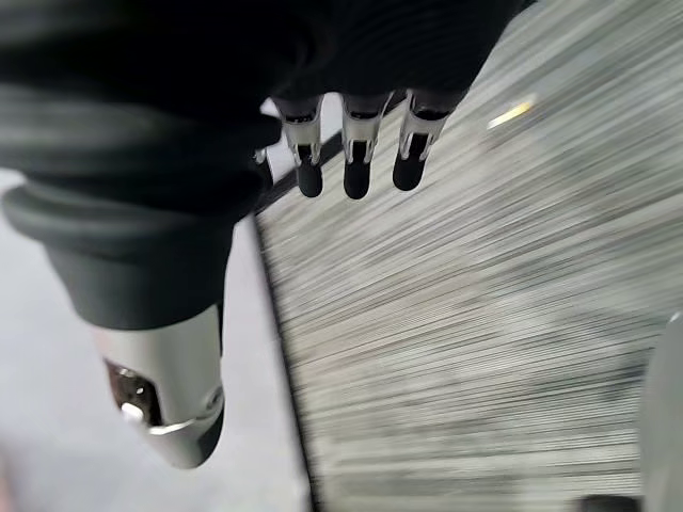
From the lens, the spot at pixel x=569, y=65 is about 57.8 centimetres away.
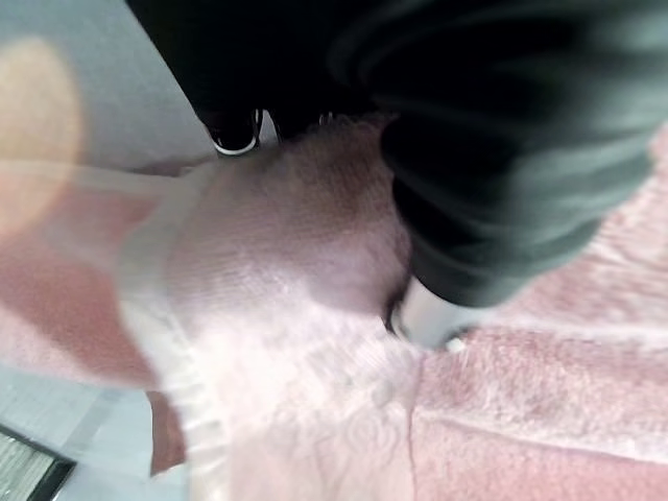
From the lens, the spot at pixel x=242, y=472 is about 19.7 centimetres away.
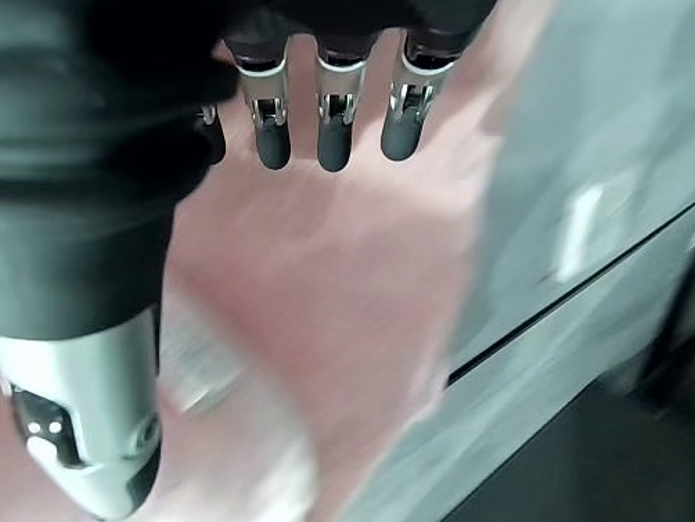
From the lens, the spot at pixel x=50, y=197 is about 5.9 centimetres away.
